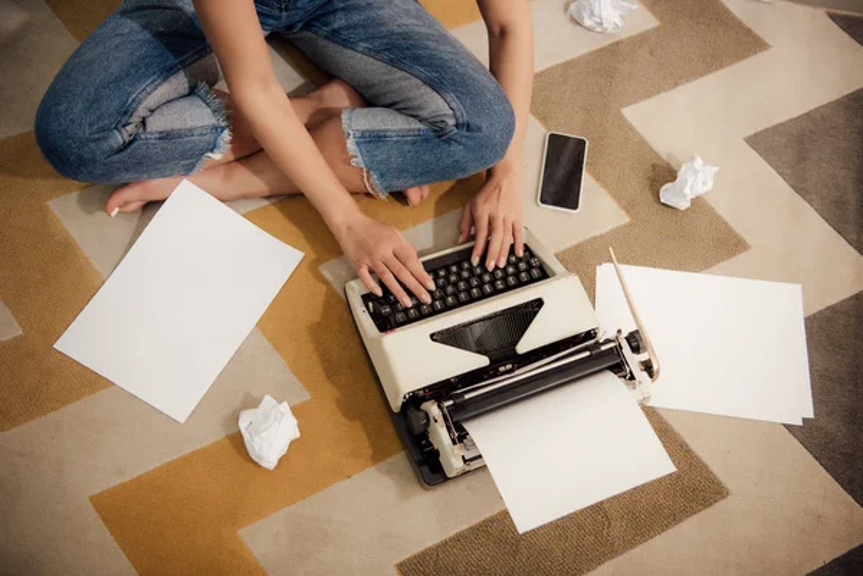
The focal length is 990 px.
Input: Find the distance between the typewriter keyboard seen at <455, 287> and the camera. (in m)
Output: roughly 1.370 m
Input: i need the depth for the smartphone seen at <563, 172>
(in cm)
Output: roughly 161.9 cm
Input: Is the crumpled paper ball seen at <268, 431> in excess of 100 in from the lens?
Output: no
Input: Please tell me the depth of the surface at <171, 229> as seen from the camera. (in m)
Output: roughly 1.488 m
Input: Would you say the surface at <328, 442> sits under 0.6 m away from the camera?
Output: no
